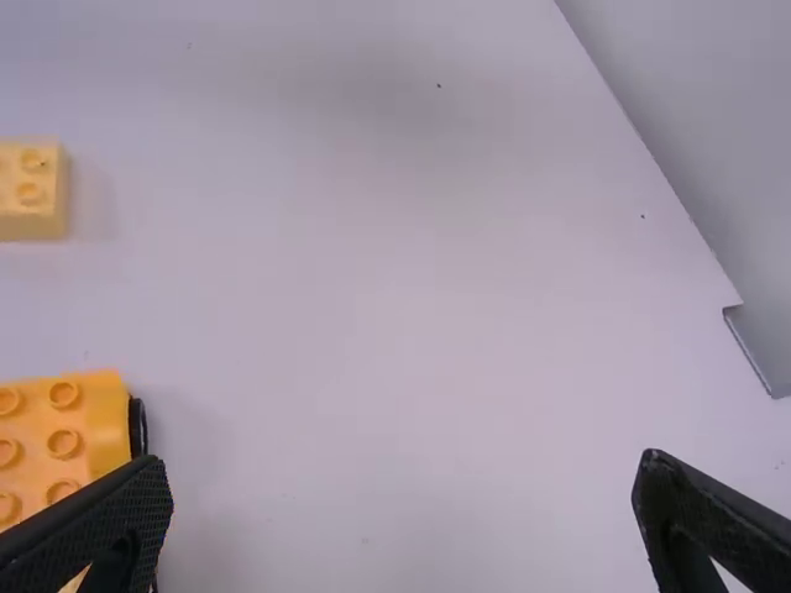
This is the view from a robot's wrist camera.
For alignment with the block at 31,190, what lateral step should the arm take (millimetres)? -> Left 145 millimetres.
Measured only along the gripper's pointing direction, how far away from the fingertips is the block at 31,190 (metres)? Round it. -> 0.12 metres.
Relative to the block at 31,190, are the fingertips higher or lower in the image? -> Lower.
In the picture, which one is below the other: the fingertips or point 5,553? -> Point 5,553.
